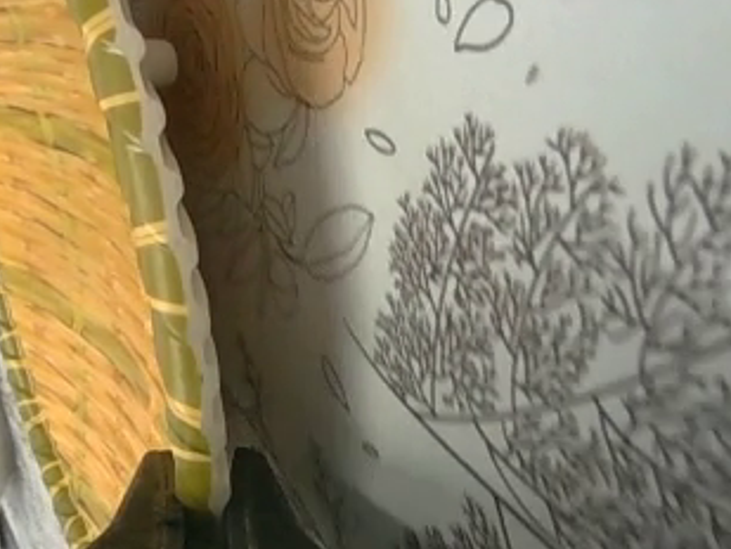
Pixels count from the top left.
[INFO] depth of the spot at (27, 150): 0.20 meters
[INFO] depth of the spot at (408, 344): 0.11 meters
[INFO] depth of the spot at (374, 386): 0.12 meters
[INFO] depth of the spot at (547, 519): 0.10 meters
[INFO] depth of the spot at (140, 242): 0.10 meters
